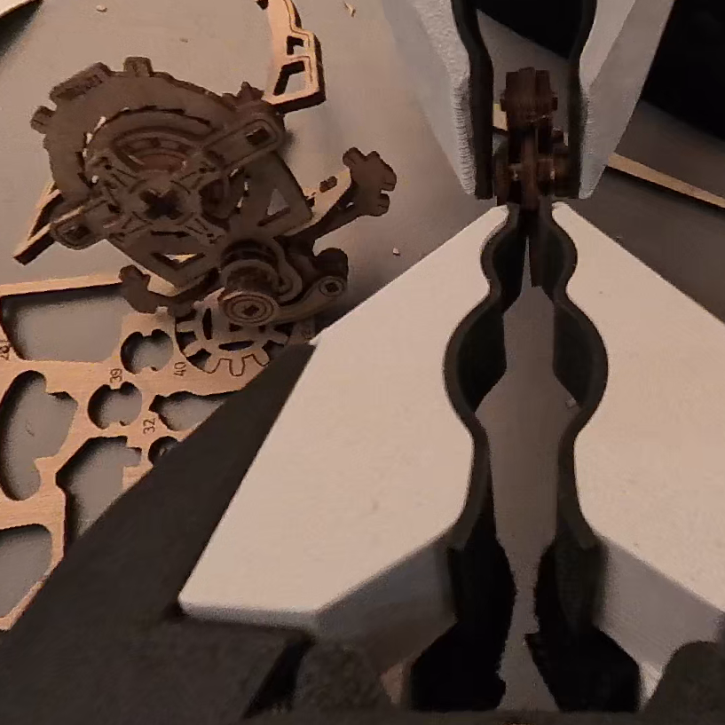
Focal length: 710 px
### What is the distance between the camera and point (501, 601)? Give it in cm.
About 18.3 cm from the camera.

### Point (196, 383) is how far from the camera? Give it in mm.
It's roughly 202 mm from the lens.

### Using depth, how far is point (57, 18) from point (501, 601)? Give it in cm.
The distance is about 21.7 cm.

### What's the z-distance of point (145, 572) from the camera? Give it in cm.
7.8 cm from the camera.

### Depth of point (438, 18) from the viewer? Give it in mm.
Maybe 124 mm.

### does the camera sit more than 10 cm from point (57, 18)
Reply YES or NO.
YES

